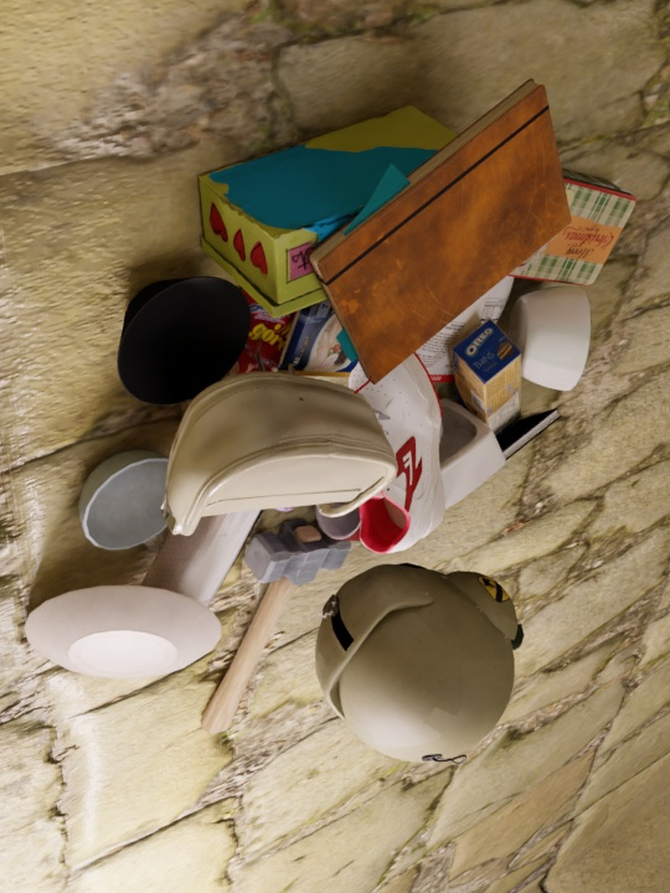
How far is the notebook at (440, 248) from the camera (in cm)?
93.0
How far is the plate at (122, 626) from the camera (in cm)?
111.5
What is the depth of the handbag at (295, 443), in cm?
102.8
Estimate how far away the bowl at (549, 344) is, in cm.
124.1
